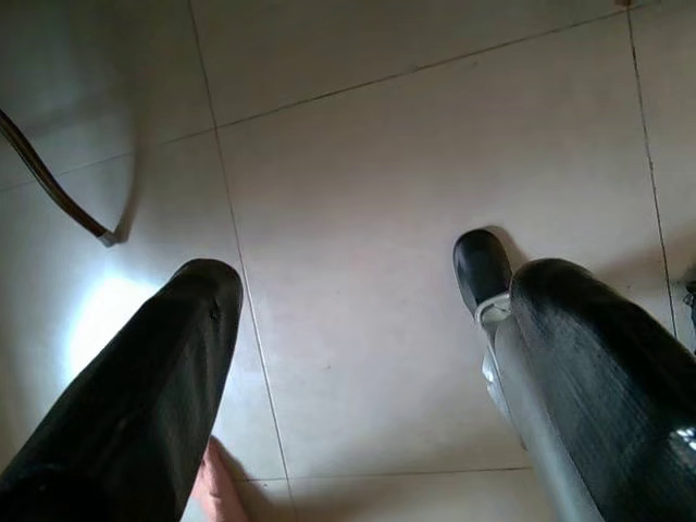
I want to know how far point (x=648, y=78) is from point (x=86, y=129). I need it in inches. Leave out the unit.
33.2

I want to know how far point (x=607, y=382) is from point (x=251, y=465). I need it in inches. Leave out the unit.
30.2

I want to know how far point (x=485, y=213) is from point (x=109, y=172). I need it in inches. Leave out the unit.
23.7

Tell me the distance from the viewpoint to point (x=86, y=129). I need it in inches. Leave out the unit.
29.1

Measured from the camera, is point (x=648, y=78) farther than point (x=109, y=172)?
No.

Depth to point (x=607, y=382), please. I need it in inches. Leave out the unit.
2.6

